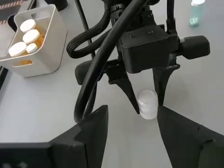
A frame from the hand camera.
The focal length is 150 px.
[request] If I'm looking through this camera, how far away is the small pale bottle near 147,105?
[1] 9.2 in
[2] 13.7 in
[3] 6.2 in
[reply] 1
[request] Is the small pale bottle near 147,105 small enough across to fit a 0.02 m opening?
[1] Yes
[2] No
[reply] 2
